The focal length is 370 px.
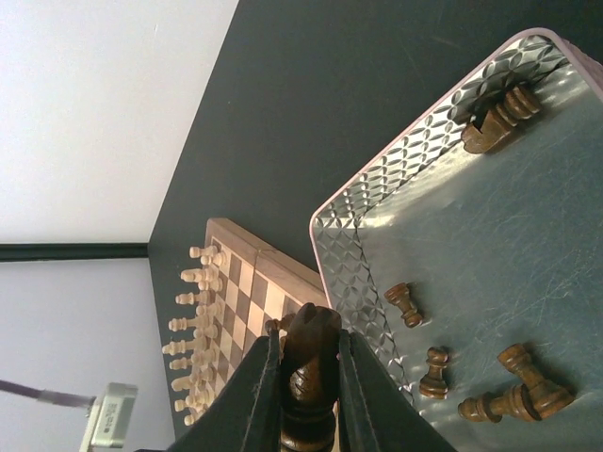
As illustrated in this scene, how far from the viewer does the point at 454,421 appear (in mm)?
215

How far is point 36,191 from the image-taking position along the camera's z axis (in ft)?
2.231

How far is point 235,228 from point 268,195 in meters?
0.068

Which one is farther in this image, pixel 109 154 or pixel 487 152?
pixel 109 154

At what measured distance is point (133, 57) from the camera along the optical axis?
528 mm

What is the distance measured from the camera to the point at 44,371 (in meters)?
0.699

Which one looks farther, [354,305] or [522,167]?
[354,305]

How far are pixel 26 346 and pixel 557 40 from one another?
899 mm

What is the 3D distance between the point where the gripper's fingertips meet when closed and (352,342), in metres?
0.014

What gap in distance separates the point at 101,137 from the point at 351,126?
0.509 m

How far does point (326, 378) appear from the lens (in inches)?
3.39

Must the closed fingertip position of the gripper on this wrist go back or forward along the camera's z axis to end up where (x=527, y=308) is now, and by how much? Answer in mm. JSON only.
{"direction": "forward", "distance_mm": 88}

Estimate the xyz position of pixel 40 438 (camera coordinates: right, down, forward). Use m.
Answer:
(-0.451, 0.371, 0.641)

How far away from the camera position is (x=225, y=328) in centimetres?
43.1

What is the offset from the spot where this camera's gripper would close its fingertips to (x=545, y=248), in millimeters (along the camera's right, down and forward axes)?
(118, -23, 82)

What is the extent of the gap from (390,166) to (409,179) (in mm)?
28

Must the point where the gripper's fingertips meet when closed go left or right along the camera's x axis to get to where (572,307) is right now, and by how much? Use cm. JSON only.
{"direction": "right", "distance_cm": 12.4}

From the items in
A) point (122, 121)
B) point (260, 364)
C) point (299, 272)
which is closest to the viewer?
point (260, 364)

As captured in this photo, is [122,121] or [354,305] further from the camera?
[122,121]

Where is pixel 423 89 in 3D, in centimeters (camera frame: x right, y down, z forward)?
(8.2, -9.0, 24.0)

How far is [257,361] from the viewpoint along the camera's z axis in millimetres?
77

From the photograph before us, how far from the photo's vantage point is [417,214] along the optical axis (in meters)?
0.239

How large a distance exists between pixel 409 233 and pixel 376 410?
19.5 cm

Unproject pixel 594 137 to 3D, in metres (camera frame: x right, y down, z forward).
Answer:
(0.132, -0.040, 0.163)

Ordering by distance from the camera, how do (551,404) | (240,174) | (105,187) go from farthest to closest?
(105,187)
(240,174)
(551,404)

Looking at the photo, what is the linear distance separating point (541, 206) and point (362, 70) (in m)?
0.171

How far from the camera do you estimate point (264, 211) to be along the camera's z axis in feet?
1.350
